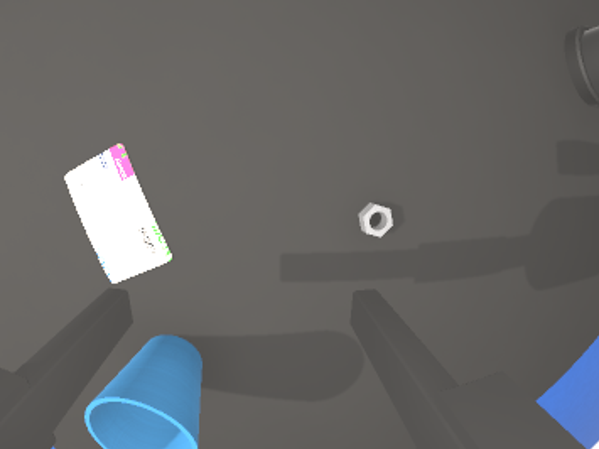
Operator: closer to the fingers: the card seen at [117, 215] or the cup seen at [161, 392]
Reply in plain English.
Robot: The cup is closer.
Operator: Please tell me the depth of the nut seen at [382, 223] as seen from the camera. Reply in plain English.
Robot: 8 in.
Operator: what depth is the point at [523, 142] at
Reply in plain English.
Robot: Its depth is about 8 in.
Operator: Is the nut seen at [382, 223] higher or lower than the gripper's aim point in the wrist camera, and by what distance? Reply in plain English.
Robot: That's 1 in up, gripper frame.
